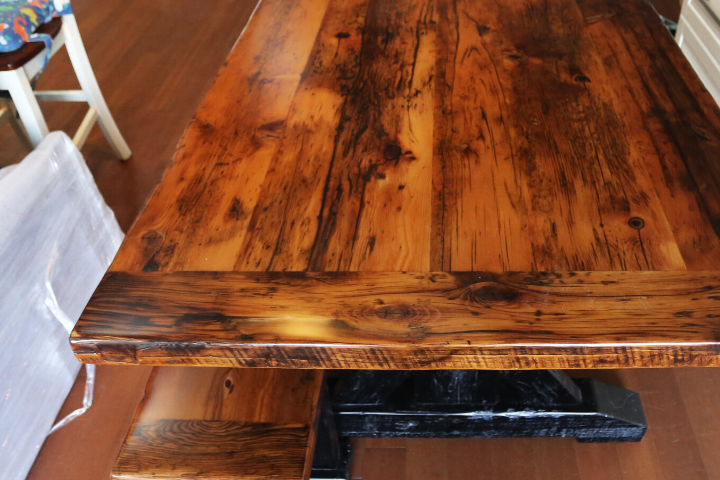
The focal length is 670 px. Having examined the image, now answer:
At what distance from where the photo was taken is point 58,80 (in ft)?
9.73

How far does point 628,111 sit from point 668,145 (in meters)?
0.12

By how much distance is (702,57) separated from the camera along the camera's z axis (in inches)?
84.1

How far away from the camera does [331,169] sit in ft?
3.45

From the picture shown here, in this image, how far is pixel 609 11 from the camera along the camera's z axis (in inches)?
57.4

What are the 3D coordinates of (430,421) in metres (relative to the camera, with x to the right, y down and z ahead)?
(0.16, 0.38, 1.44)

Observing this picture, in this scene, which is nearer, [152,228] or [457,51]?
[152,228]

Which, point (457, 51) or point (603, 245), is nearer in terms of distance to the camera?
point (603, 245)

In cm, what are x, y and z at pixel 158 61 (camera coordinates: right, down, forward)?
(-89, -80, 307)

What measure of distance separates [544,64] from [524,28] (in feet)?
0.57

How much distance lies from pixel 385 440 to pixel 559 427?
39 cm

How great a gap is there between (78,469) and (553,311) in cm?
122

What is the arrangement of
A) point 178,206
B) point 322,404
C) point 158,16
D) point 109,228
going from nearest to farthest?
point 178,206, point 322,404, point 109,228, point 158,16

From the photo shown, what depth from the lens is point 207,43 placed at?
3.20 m

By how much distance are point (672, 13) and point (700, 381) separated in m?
2.33

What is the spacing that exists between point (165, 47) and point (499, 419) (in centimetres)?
249

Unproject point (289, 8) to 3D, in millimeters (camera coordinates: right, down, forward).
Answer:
(-160, -543, 1558)

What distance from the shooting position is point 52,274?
1.61 meters

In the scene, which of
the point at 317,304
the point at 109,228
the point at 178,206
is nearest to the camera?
the point at 317,304

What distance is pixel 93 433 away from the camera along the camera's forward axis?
5.37ft

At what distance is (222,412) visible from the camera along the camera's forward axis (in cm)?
119

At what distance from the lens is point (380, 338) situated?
78 centimetres
